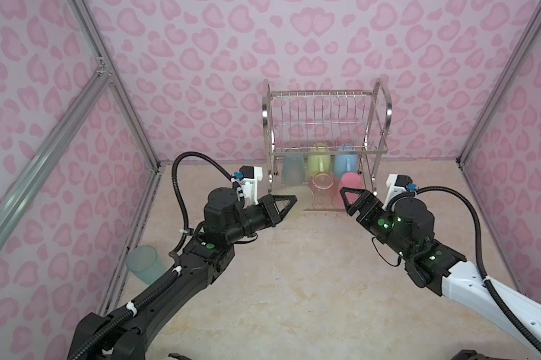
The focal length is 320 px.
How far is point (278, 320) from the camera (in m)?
0.860
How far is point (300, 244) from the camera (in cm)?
100.7
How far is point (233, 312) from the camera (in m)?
0.878
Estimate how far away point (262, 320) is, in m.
0.860
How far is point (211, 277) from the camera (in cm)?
59.5
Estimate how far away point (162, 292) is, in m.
0.495
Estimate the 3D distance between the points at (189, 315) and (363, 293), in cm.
48.1
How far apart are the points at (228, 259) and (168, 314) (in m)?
0.157
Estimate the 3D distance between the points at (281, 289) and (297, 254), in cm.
12.2
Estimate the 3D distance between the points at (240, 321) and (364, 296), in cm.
34.6
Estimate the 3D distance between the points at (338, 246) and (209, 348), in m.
0.462
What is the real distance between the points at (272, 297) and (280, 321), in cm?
6.9
